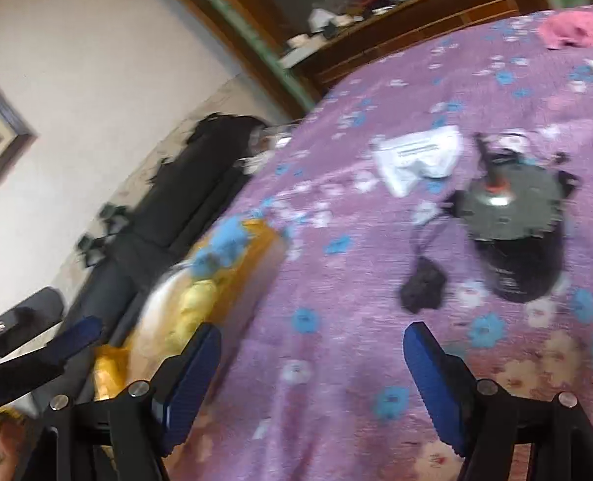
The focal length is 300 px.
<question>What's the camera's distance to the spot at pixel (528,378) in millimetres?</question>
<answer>about 104 mm</answer>
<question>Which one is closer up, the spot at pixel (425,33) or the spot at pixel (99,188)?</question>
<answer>the spot at pixel (425,33)</answer>
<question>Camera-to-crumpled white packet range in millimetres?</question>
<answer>about 252 mm</answer>
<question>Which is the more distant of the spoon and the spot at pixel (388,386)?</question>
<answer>spoon not visible</answer>
